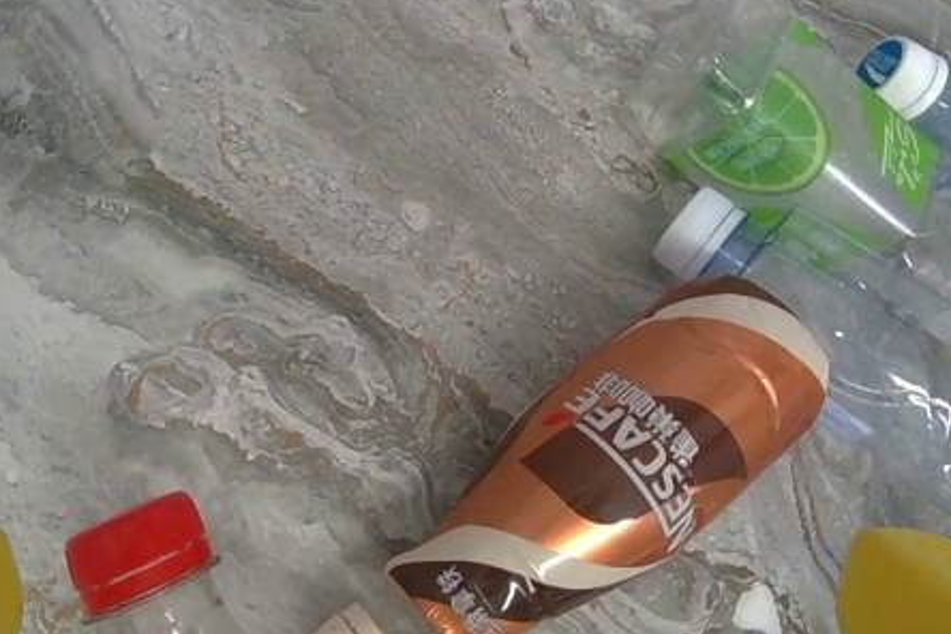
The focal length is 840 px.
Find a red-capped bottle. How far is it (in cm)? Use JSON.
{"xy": [151, 568], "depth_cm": 17.8}
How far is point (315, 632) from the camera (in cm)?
21.8
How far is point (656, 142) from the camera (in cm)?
32.3
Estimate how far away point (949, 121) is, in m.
0.34
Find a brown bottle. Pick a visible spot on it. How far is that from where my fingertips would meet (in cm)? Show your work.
Where the fingertips would meet: pixel (427, 576), depth ≈ 9.3 cm
Brown bottle: pixel (620, 485), depth ≈ 21.5 cm
Forward = object depth − fingertip depth = 21.5 − 9.3 = 12.2 cm
Right of the fingertips ≈ 5.1 cm
Down from the fingertips ≈ 2.3 cm
Straight-line distance = √(forward² + right² + down²) = √(12.2² + 5.1² + 2.3²) = 13.4 cm
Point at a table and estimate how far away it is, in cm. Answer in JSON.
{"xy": [151, 67], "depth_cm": 25.9}
